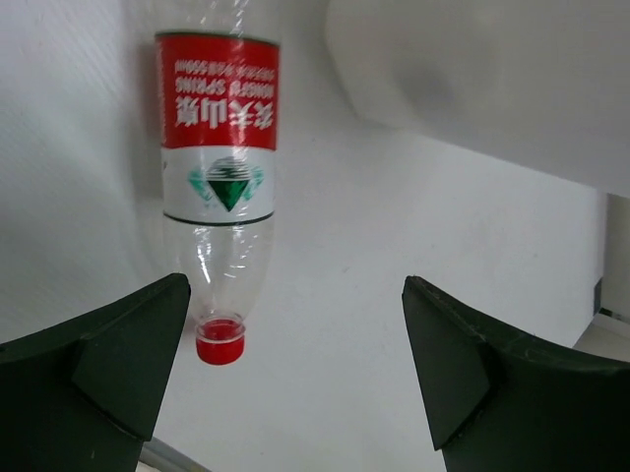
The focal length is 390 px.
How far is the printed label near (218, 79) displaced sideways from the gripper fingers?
Left: 3.8 cm.
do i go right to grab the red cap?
Nope.
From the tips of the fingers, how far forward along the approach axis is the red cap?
2.7 cm.
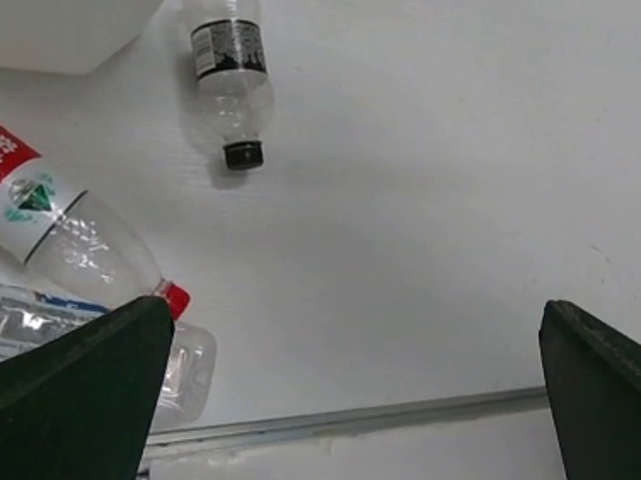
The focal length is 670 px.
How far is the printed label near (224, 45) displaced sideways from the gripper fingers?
Left: 11.5 cm.
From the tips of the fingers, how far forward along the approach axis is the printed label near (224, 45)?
36.0 cm.
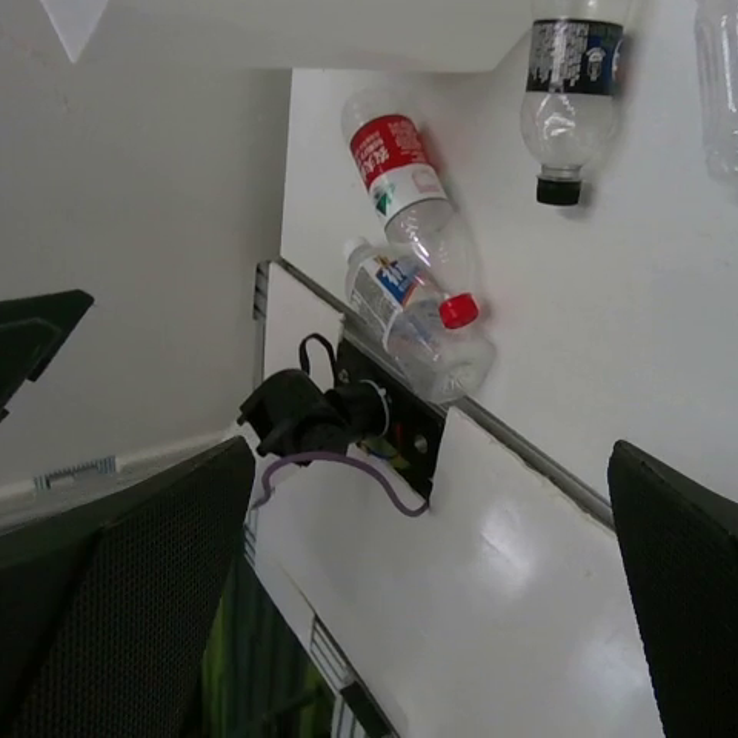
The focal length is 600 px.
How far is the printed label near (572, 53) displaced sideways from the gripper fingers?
Right: 7.4 cm.
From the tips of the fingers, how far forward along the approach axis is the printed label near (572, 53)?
29.6 cm.
